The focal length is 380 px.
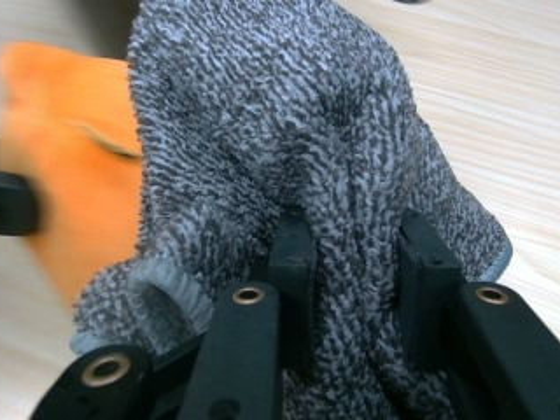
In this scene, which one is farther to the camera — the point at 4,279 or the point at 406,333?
the point at 4,279

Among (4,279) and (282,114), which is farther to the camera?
(4,279)

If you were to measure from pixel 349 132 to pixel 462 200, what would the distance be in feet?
0.17

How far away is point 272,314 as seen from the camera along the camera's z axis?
6.5 cm

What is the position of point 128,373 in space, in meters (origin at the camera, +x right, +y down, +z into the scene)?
(-0.023, 0.025, 0.059)

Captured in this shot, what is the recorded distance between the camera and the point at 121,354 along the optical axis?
2.49 inches

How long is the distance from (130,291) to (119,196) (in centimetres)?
4.8

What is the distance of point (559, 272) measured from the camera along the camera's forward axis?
204mm

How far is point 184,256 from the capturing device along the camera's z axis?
0.09 meters

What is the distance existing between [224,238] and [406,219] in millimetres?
44

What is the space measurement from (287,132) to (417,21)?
0.33 meters

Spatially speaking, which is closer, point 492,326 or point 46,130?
point 492,326

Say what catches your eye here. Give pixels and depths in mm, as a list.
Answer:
- grey cloth [296,123]: 84 mm

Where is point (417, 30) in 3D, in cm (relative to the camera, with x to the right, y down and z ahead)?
(12.5, -16.3, 33.3)

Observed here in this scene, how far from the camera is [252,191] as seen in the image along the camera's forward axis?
0.09 m

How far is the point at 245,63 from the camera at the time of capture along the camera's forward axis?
8.9 cm

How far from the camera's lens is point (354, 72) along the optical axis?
3.40 inches

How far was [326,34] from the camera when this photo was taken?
8.9 cm
